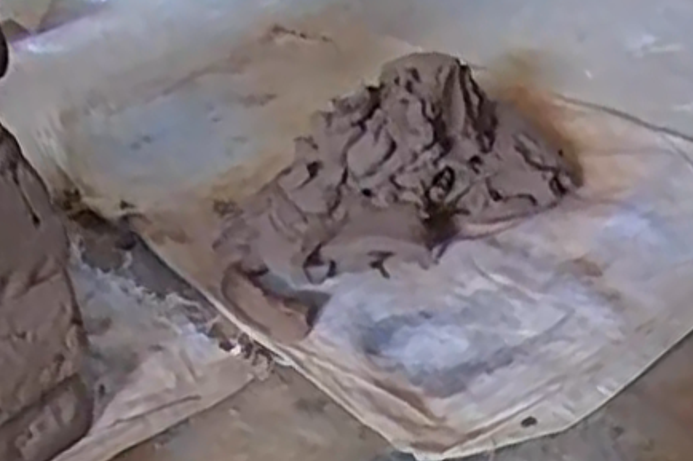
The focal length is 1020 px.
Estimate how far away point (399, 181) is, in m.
0.764
